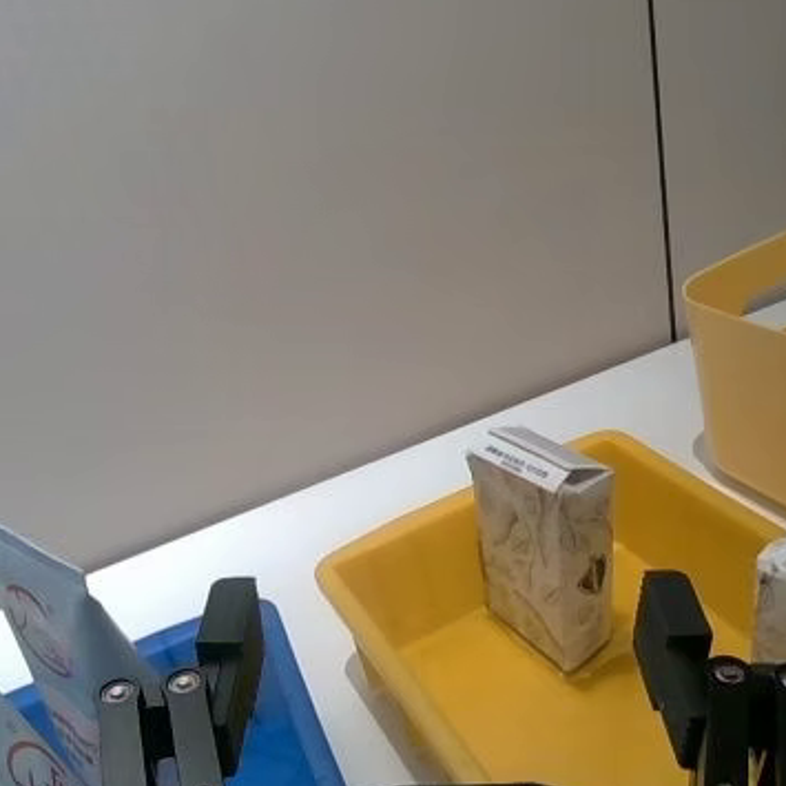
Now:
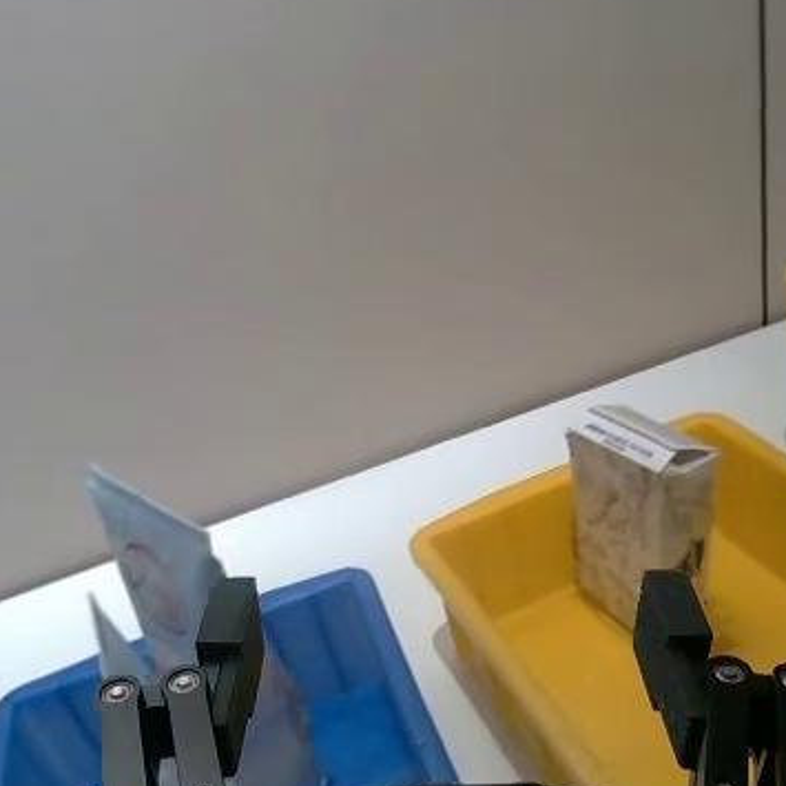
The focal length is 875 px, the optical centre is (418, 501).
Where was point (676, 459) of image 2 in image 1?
[570, 478]
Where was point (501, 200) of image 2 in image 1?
[406, 224]
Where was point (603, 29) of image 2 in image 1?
[500, 56]
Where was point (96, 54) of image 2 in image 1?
out of view
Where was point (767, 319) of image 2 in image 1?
[674, 337]
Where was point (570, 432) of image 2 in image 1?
[470, 455]
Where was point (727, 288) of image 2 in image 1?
[626, 309]
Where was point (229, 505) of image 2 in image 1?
[140, 537]
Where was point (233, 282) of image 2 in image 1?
[135, 311]
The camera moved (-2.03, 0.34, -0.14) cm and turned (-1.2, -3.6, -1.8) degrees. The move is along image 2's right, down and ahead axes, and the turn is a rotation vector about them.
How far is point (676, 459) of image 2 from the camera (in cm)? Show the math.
Match in image 1: (570, 478)
Lens distortion: small
Corrected for the turn = (570, 478) rotated by (1.2, 3.6, 1.8) degrees = (628, 465)
Parallax in x = 628 - 676 = -48 px
Pixels from centre = 628 - 418 = 210 px
Depth = (focal length × move right - pixels from centre × move ahead) / parallax = (875 × (-2.03) - 210 × (-0.14)) / (-48) = (-1776.25 - (-29.4)) / (-48) = -1746.85 / (-48) = 36.4 cm
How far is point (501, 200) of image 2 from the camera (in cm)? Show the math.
Match in image 1: (406, 224)
Lens distortion: small
Corrected for the turn = (406, 224) rotated by (1.2, 3.6, 1.8) degrees = (470, 204)
Parallax in x = 470 - 501 = -31 px
Pixels from centre = 470 - 418 = 52 px
Depth = (focal length × move right - pixels from centre × move ahead) / parallax = (875 × (-2.03) - 52 × (-0.14)) / (-31) = (-1776.25 - (-7.28)) / (-31) = -1768.97 / (-31) = 57.1 cm
